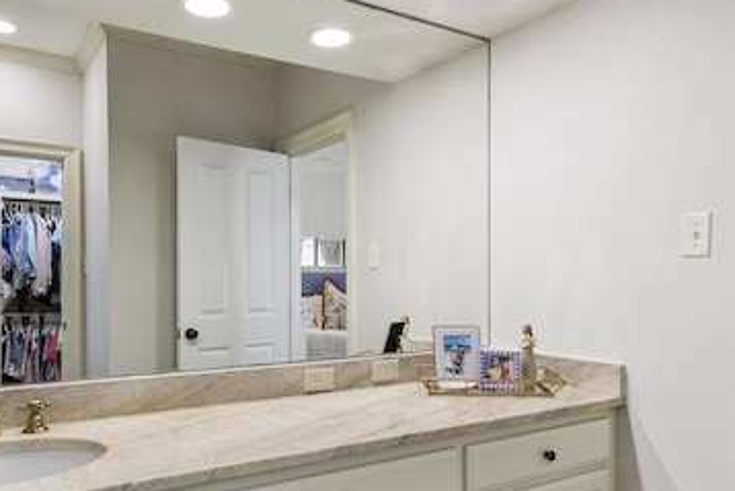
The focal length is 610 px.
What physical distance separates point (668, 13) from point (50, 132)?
67.2 inches

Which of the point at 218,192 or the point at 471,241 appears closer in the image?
the point at 218,192

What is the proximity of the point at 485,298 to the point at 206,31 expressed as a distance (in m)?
1.33

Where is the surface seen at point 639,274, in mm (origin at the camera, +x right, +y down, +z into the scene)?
(793, 92, 1815)

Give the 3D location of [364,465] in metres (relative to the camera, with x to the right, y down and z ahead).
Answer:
(-0.01, 0.51, 1.35)

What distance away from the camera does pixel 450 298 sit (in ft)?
7.62

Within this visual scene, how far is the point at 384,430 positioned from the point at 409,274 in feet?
3.10

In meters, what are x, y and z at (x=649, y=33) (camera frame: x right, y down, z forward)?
(0.80, -0.59, 1.84)

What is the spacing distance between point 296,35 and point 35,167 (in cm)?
92

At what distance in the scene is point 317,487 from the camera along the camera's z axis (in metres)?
1.28

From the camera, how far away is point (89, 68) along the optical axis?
5.61 ft

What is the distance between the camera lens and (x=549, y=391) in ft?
6.18

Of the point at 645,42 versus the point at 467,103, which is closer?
the point at 645,42

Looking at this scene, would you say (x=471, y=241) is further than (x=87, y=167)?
Yes

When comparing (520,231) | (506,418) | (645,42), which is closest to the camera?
(506,418)

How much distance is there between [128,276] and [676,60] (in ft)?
5.35

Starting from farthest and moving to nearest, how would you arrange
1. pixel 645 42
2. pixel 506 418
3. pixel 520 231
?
pixel 520 231 > pixel 645 42 > pixel 506 418

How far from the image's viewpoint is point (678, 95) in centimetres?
176

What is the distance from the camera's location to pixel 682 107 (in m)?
1.74

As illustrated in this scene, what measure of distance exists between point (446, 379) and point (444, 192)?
28.6 inches

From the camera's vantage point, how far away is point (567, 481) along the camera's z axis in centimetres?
171

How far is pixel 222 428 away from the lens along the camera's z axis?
1450 millimetres

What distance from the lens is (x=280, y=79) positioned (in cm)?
202
